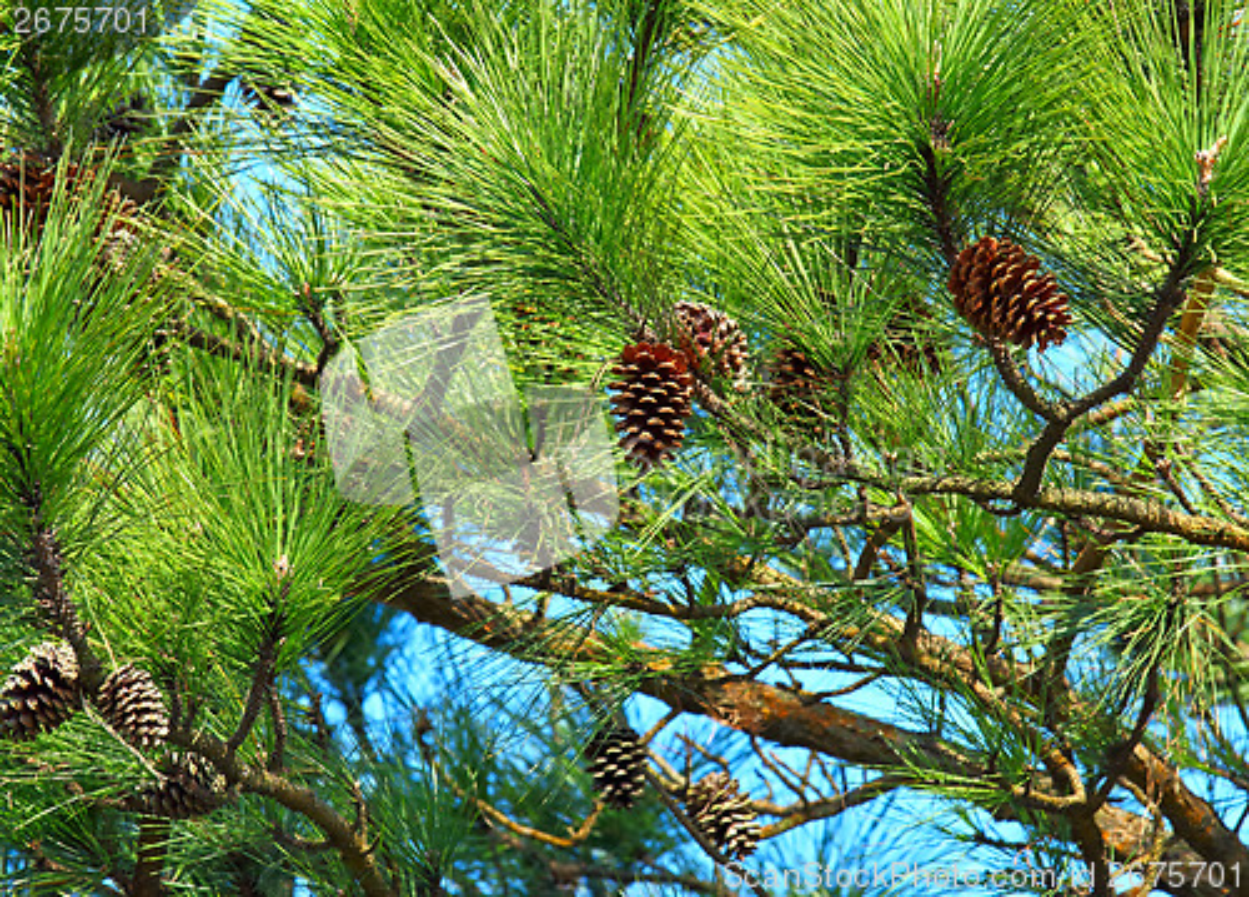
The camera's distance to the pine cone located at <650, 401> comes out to 123 centimeters.
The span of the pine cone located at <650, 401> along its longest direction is 9 centimeters.
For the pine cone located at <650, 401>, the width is 5 centimeters.
